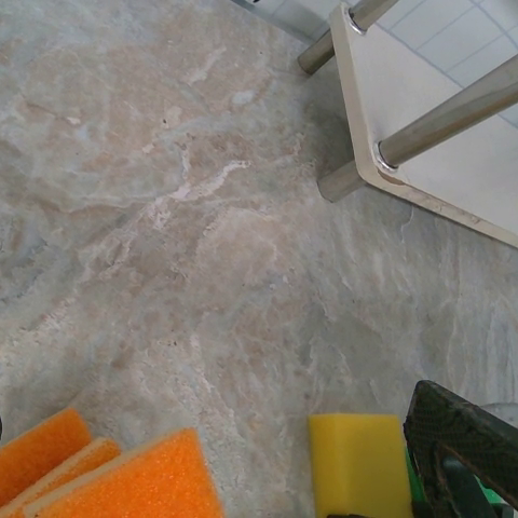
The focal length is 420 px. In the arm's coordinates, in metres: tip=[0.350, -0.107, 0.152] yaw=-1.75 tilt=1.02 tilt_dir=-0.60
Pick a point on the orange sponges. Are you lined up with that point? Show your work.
Orange sponges: pixel (112, 485)
Spot straight below the gripper: (51, 426)
Error right in the image ~ 0.013 m
Error up in the image ~ -0.022 m
Image right, in the arm's axes = (cos(yaw), sin(yaw)) = (cos(-1.75), sin(-1.75)) = (-0.178, -0.984)
Image up, in the arm's axes = (-sin(yaw), cos(yaw)) = (0.984, -0.178)
Move = error right * image right + error up * image up = 0.013 * (-0.178, -0.984) + (-0.022) * (0.984, -0.178) = (-0.024, -0.009) m
New position = tip + move = (0.350, -0.107) + (-0.024, -0.009) = (0.326, -0.116) m
Length of the move = sqrt((-0.024)**2 + (-0.009)**2) = 0.026 m
Lined up (within 0.02 m)? 0.026 >= 0.02, so no
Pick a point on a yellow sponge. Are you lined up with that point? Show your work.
Yellow sponge: pixel (358, 464)
Spot straight below the gripper: (51, 426)
Error right in the image ~ 0.199 m
Error up in the image ~ -0.022 m
Image right, in the arm's axes = (cos(yaw), sin(yaw)) = (cos(-1.75), sin(-1.75)) = (-0.178, -0.984)
Image up, in the arm's axes = (-sin(yaw), cos(yaw)) = (0.984, -0.178)
Move = error right * image right + error up * image up = 0.199 * (-0.178, -0.984) + (-0.022) * (0.984, -0.178) = (-0.057, -0.192) m
New position = tip + move = (0.350, -0.107) + (-0.057, -0.192) = (0.293, -0.299) m
Length of the move = sqrt((-0.057)**2 + (-0.192)**2) = 0.200 m
Lined up (within 0.02 m)? 0.200 >= 0.02, so no
